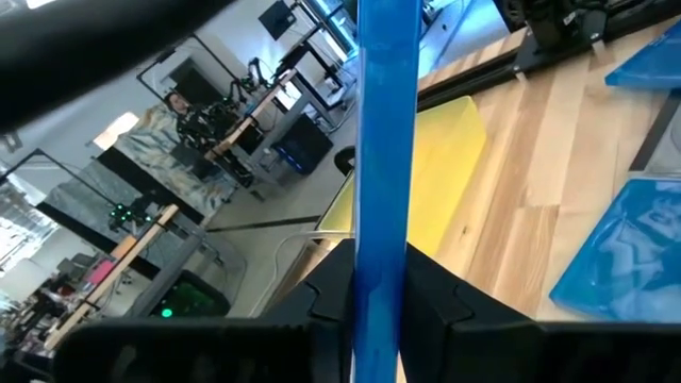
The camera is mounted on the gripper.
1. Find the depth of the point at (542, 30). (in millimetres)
511 millimetres.
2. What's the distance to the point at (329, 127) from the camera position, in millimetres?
4064 millimetres.
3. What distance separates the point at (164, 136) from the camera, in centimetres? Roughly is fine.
449 centimetres.
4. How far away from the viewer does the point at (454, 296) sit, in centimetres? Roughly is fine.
7 centimetres.
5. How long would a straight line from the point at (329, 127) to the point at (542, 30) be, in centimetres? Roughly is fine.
363 centimetres.
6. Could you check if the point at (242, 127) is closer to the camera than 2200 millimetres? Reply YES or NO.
NO.
